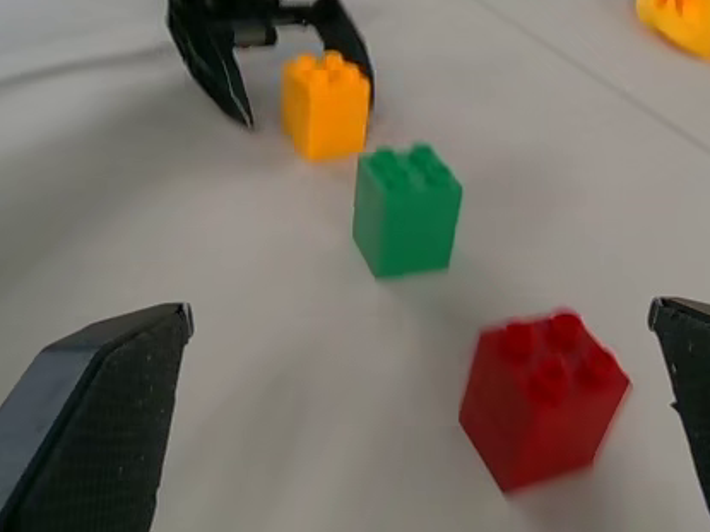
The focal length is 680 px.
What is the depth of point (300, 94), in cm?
32.1
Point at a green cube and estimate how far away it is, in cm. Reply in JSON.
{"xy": [408, 209], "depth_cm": 25.3}
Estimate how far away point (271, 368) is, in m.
0.224
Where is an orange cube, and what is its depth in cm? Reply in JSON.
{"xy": [327, 103], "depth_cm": 31.7}
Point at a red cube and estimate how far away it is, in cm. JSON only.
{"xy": [543, 397], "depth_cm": 18.1}
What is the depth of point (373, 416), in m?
0.212
